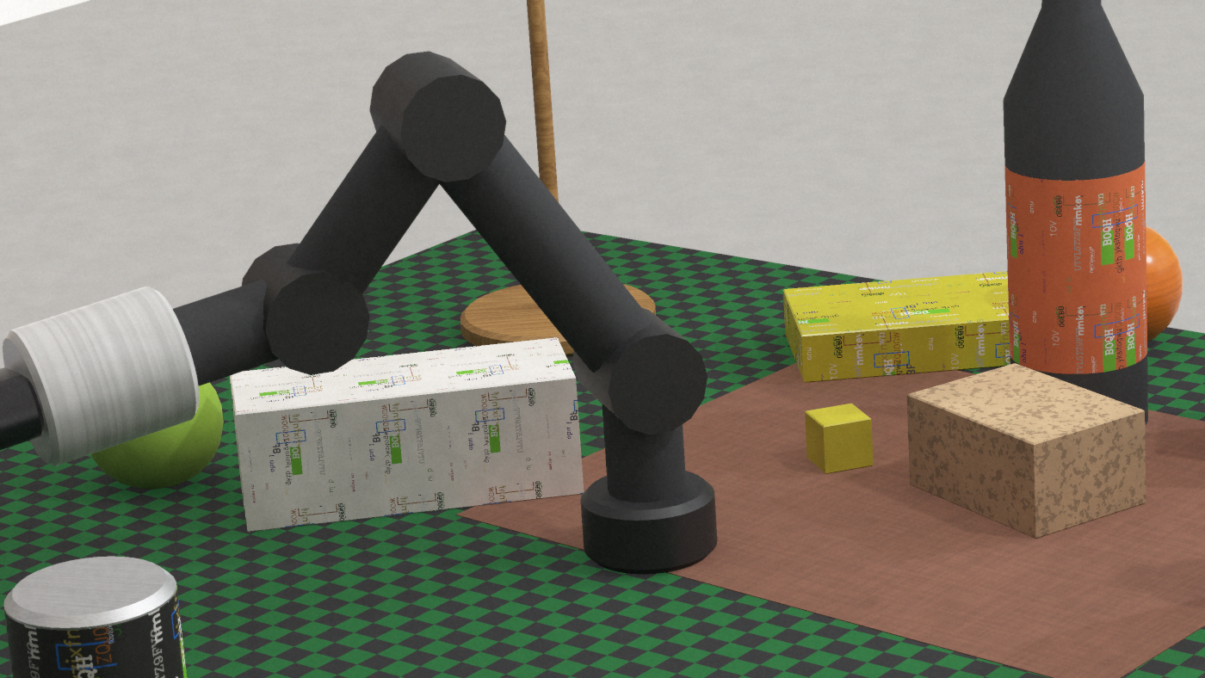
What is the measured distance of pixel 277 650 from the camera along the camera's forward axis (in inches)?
64.28

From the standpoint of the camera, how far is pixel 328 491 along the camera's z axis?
1.79 m

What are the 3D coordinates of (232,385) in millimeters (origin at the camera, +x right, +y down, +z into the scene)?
(-201, 25, 1811)

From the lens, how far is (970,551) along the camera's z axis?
1696 millimetres

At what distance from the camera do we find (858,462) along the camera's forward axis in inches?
71.60

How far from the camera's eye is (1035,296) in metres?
1.82

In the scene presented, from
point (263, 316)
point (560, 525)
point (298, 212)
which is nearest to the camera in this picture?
point (263, 316)

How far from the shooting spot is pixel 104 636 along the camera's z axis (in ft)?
4.60

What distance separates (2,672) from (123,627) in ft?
0.81

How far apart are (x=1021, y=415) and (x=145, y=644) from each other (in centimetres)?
52.8

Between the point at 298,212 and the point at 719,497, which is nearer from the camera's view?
the point at 719,497

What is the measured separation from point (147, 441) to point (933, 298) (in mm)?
489

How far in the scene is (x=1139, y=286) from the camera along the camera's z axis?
1825mm

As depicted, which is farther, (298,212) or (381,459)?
(298,212)

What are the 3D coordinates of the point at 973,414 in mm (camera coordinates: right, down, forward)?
(194, 39, 1737)

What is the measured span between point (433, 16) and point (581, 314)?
5252 millimetres

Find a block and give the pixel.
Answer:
(838, 438)

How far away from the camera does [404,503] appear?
1795 millimetres
